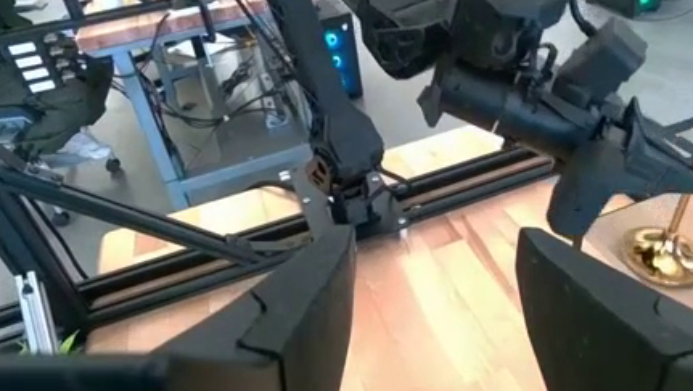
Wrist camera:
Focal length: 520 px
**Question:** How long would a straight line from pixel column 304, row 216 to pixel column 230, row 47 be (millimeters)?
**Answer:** 2534

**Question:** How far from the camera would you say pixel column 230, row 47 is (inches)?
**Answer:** 119.3

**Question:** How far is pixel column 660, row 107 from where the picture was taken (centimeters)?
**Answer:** 235.5

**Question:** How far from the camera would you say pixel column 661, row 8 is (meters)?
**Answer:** 3.283

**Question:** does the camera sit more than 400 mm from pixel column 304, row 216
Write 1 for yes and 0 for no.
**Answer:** 1

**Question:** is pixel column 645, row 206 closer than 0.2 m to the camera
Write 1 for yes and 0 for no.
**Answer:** 0

